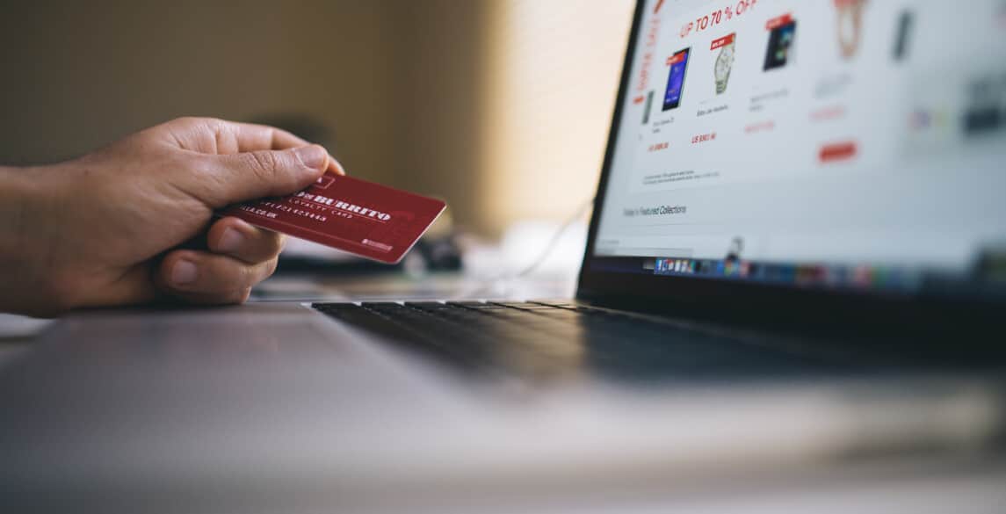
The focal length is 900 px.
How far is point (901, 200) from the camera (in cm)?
22.0
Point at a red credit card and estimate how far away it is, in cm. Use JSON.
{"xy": [347, 215], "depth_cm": 31.2}
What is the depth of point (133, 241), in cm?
30.2
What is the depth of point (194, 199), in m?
0.307
